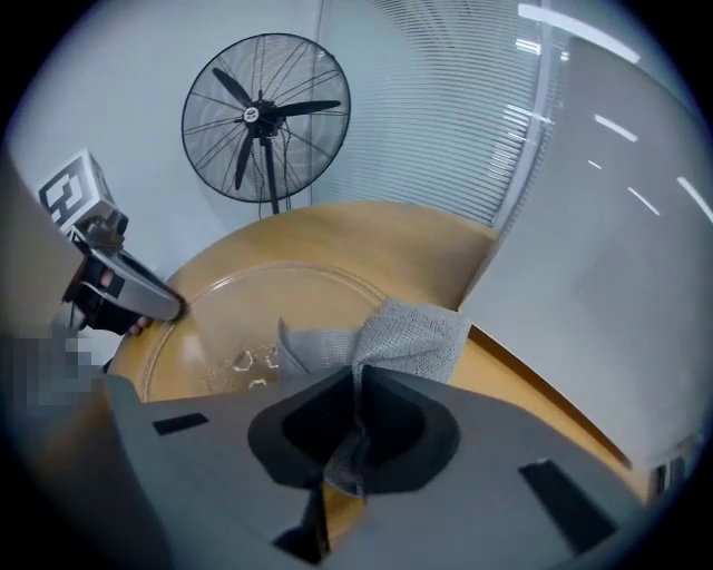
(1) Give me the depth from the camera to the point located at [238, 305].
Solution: It's roughly 15.6 centimeters from the lens.
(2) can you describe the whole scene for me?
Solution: a gray gripper is holding a piece of gray cloth over a rounded wooden table, which has a clear round sheet or disc on it. on the left, a hand is holding another device with a black and white marker cube on it. a black fan stands behind the table, next to a window with blinds, and there's a pale panel on the right.
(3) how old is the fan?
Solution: i can't tell how old it is from a photo.
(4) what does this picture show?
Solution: it's a wide-angle view of a gripper pinching a gray cloth above a wooden table, with a big black fan in the background.
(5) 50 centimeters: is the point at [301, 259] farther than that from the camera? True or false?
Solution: False
